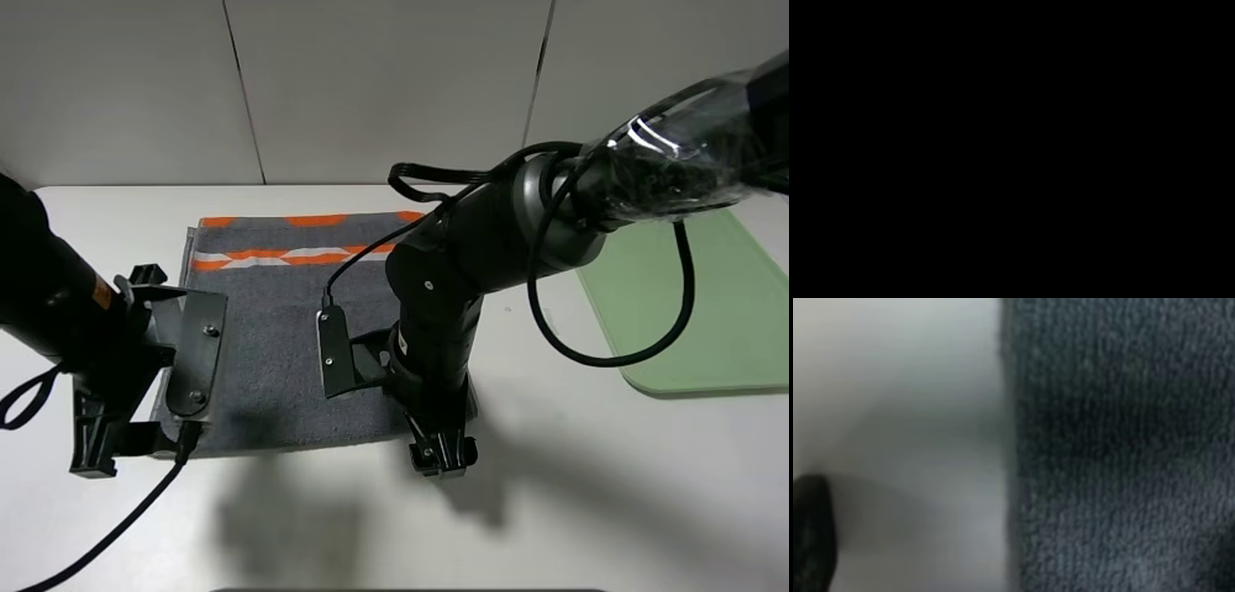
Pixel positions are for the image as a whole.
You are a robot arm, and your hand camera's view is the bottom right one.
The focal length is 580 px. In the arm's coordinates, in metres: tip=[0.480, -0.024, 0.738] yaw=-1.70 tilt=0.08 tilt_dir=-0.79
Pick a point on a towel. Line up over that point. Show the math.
Towel: at (1158, 354)
Where the gripper would land: (1048, 508)
Gap right in the image ≈ 0.019 m
Gap up in the image ≈ 0.035 m
Image right, in the arm's axes = (cos(yaw), sin(yaw)) = (cos(-1.70), sin(-1.70)) = (-0.129, -0.992)
Image up, in the arm's axes = (-sin(yaw), cos(yaw)) = (0.992, -0.129)
Move = gap right * image right + gap up * image up = 0.019 * (-0.129, -0.992) + 0.035 * (0.992, -0.129) = (0.032, -0.023) m
New position = tip + move = (0.480, -0.024) + (0.032, -0.023) = (0.512, -0.047) m
Length of the move = sqrt(0.032^2 + (-0.023)^2) = 0.039 m
Already lined up (within 0.02 m)? 0.039 >= 0.02, so no
